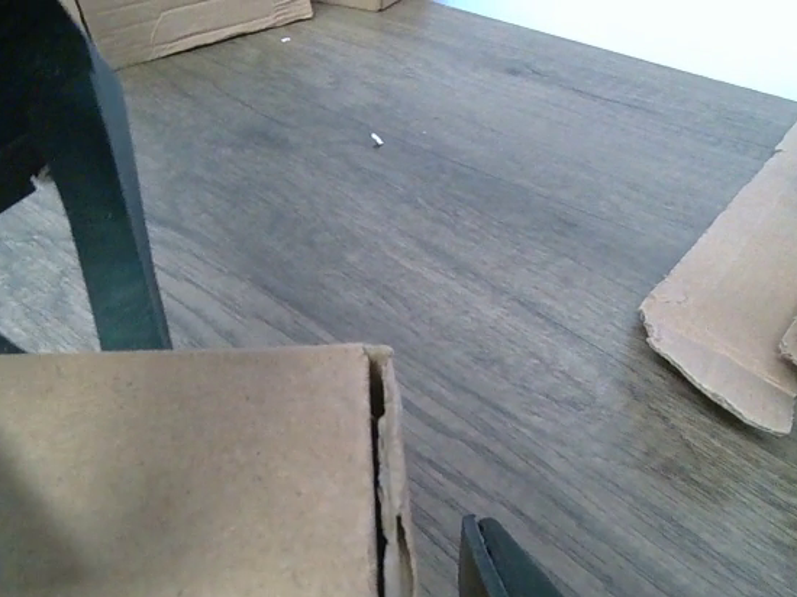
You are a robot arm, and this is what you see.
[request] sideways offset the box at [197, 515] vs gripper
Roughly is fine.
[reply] left 2 centimeters
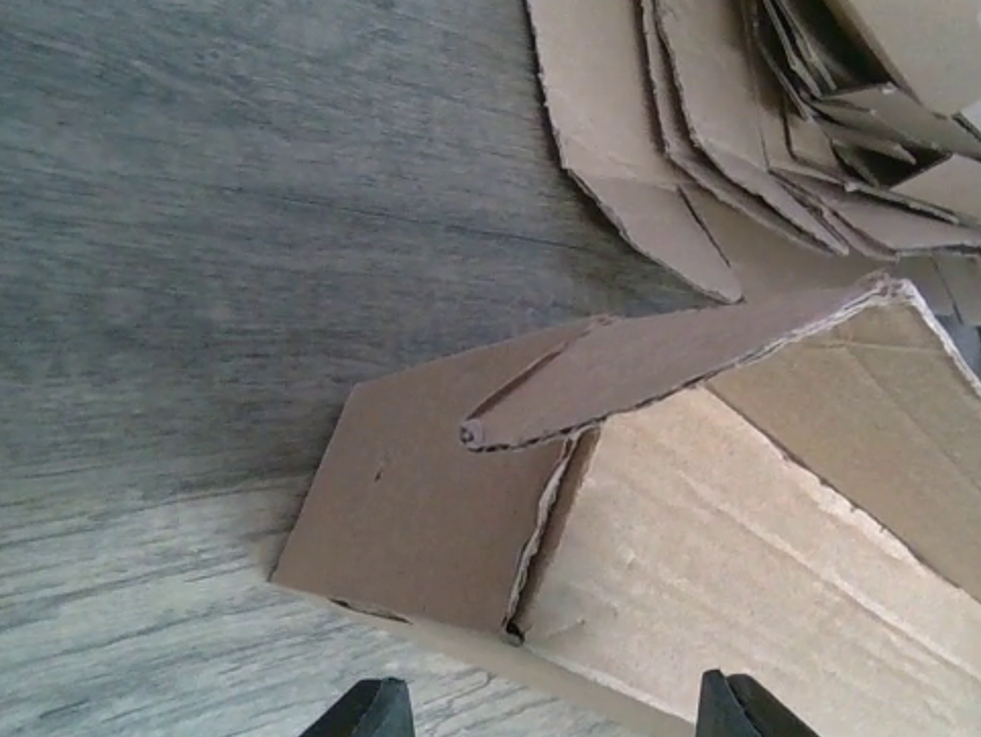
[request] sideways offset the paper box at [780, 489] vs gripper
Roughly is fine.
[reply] right 4 centimeters
